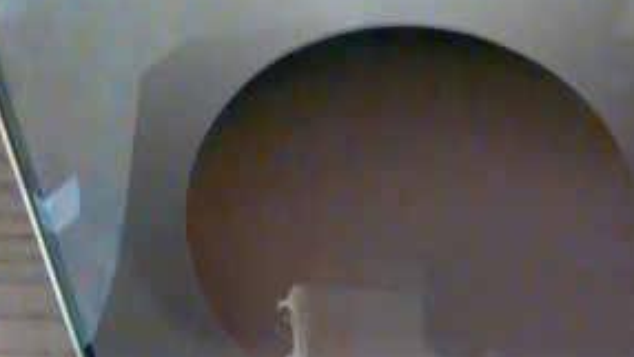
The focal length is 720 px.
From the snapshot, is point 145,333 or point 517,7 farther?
point 145,333

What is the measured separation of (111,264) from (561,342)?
0.170 ft

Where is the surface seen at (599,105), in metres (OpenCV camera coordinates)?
(0.028, -0.007, 0.068)

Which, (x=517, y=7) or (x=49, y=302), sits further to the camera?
(x=49, y=302)

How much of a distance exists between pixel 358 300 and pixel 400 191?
1.4 cm

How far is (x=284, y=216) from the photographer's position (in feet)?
0.26

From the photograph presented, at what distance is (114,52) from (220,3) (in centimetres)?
1.2

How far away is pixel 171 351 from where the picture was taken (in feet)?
0.29

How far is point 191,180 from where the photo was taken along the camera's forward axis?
0.260 feet

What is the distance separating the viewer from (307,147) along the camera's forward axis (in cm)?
7.5

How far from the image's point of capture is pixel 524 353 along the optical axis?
8.0cm

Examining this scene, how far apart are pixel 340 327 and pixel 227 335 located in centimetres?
1.3

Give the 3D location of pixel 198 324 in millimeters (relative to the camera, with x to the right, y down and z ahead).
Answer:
(-13, 17, 86)

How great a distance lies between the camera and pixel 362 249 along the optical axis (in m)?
0.08

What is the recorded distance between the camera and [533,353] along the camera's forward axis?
0.08 m

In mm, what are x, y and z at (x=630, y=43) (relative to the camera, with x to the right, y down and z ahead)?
(30, -13, 65)

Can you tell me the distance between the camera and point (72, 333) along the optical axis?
9.3cm

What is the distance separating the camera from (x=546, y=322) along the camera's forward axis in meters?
0.08

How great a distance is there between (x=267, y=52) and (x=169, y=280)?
2.9 centimetres

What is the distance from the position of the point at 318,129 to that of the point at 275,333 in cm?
2.6

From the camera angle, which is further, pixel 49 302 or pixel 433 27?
pixel 49 302
